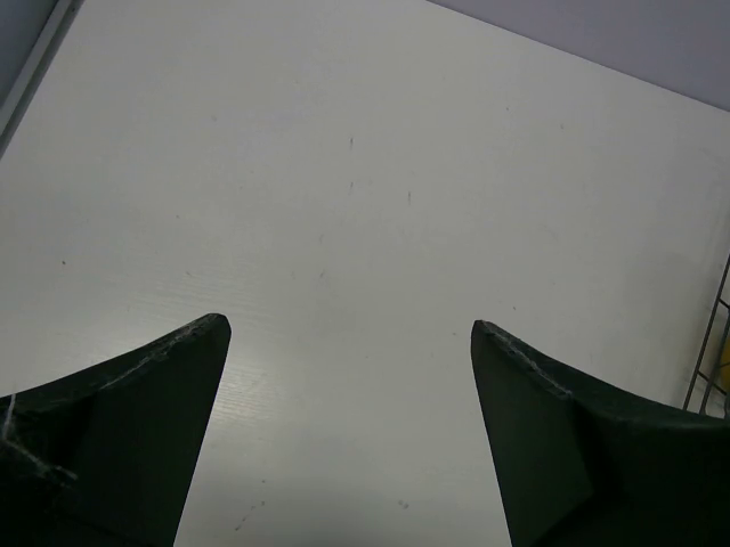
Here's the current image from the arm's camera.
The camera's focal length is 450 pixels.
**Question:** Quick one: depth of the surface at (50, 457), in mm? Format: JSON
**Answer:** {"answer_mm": 68}

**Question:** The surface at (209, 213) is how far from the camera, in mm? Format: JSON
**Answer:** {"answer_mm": 408}

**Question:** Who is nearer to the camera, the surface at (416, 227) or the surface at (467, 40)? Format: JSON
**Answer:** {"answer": "surface at (416, 227)"}

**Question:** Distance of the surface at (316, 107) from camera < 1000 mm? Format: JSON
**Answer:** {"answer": true}

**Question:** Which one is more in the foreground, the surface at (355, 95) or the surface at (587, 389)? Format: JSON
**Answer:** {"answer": "surface at (587, 389)"}

